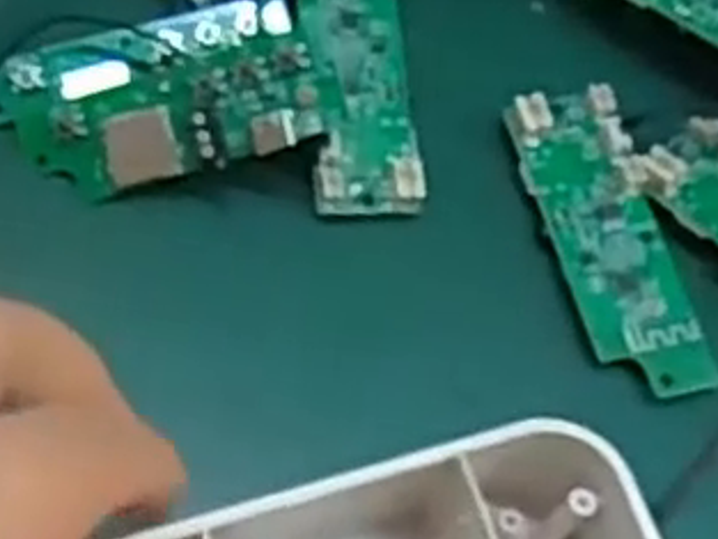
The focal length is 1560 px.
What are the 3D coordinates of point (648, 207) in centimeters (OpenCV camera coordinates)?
(6.1, -1.3, 34.2)

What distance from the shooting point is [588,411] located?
0.327 m

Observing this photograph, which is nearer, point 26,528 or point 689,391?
point 26,528

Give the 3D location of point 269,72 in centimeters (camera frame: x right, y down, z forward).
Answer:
(-1.9, -4.1, 32.3)

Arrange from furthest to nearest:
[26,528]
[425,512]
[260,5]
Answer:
[260,5]
[425,512]
[26,528]

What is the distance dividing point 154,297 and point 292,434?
0.042 m

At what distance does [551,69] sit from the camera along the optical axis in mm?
360

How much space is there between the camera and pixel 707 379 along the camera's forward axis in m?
0.329

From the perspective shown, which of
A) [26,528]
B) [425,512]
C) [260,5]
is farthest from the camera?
[260,5]

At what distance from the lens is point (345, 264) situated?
0.335 m

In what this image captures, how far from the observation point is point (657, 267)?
337 mm

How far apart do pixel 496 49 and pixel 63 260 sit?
111 millimetres

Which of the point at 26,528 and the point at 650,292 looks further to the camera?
the point at 650,292

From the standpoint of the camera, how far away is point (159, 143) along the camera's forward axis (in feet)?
1.064

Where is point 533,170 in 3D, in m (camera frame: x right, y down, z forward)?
(0.037, -0.021, 0.343)

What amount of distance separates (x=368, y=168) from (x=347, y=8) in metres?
0.039

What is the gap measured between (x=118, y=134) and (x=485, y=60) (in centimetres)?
8.8

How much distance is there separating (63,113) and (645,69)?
0.133m

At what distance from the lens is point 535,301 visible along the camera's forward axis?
33.5 centimetres

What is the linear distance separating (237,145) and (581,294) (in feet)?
0.255

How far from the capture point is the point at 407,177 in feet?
1.091

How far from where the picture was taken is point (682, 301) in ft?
1.099

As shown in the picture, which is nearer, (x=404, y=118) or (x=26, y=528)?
(x=26, y=528)
